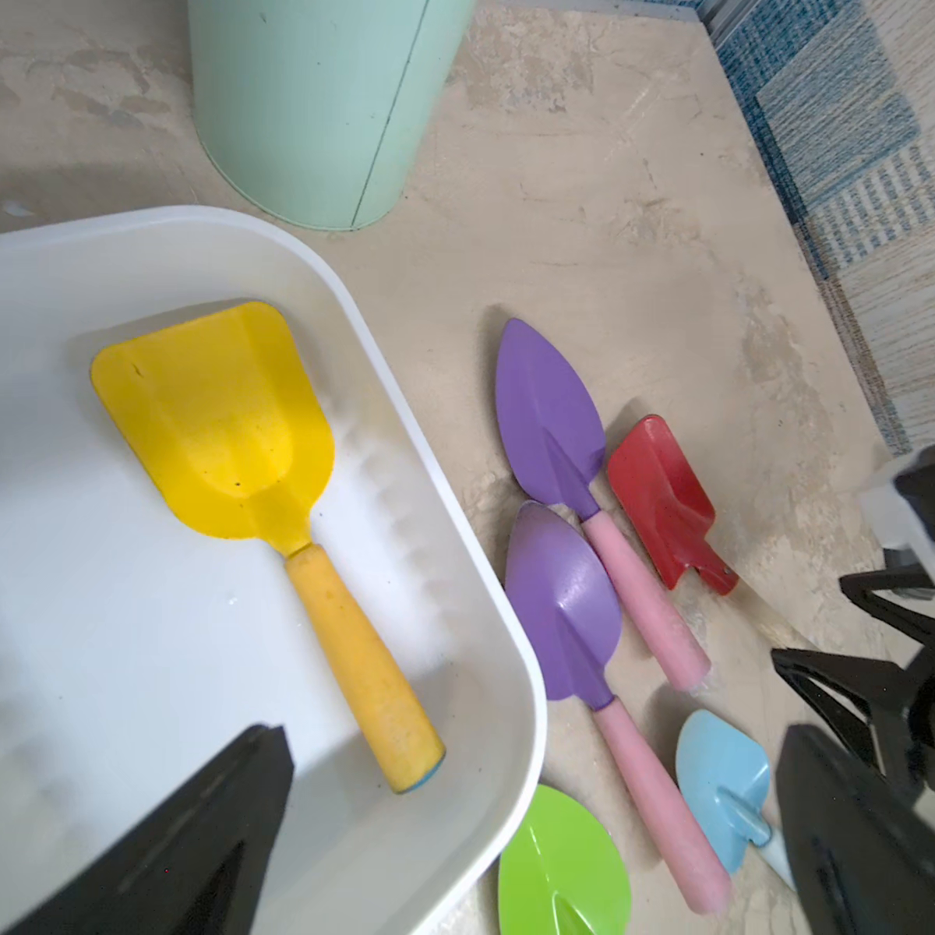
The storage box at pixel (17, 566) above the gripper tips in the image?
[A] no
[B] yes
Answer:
[B] yes
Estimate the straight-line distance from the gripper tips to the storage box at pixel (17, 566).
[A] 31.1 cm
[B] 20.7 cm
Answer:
[B] 20.7 cm
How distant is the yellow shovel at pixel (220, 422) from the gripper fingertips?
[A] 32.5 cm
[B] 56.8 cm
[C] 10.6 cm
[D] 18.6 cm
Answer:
[D] 18.6 cm
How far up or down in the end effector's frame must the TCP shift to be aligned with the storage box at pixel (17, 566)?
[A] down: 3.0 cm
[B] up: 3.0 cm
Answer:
[A] down: 3.0 cm
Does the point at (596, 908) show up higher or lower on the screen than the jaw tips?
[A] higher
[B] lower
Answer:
[B] lower
